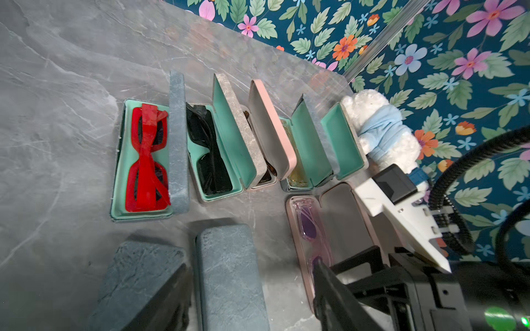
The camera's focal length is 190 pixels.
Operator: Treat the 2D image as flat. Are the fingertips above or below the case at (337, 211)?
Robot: below
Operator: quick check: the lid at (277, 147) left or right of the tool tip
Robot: right
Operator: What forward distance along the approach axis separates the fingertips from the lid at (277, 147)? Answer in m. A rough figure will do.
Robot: 0.21 metres
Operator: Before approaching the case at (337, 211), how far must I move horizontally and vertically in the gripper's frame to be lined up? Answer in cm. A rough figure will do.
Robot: 13 centimetres to the right; 12 centimetres down
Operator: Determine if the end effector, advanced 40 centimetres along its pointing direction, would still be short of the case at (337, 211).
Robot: no
